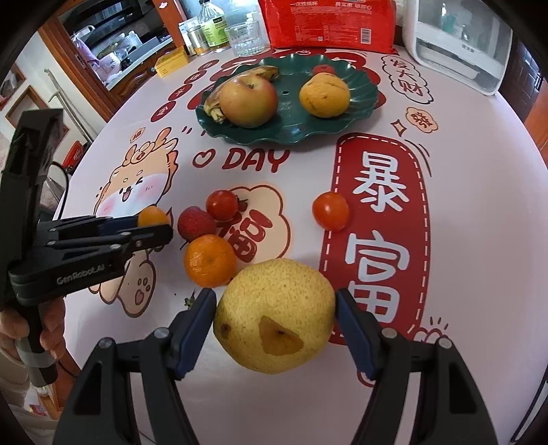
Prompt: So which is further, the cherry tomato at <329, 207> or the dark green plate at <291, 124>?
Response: The dark green plate.

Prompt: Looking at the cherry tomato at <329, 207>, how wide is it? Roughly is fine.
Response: 1 inch.

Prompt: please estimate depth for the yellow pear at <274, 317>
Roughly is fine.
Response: 4 inches.

